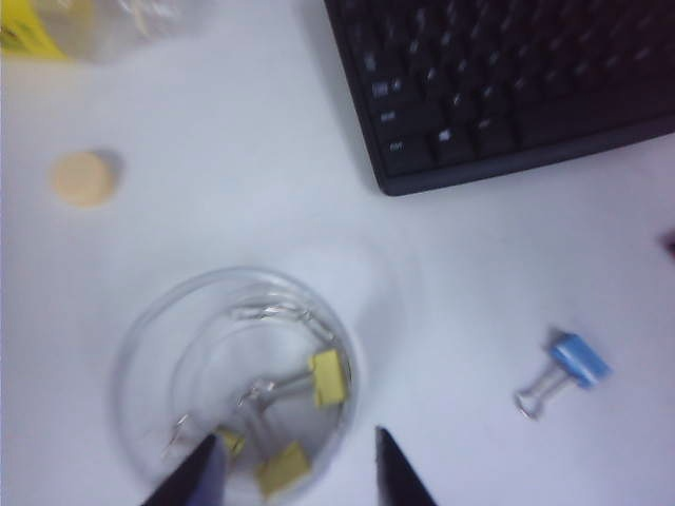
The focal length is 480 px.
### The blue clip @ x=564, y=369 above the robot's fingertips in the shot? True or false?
True

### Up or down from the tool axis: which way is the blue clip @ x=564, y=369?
Down

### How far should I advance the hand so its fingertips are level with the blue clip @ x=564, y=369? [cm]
12.7 cm

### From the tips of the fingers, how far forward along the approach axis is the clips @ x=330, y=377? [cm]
11.8 cm

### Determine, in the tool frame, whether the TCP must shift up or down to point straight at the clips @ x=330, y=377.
Down

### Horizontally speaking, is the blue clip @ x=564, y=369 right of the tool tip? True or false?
True

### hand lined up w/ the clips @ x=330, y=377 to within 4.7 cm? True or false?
False

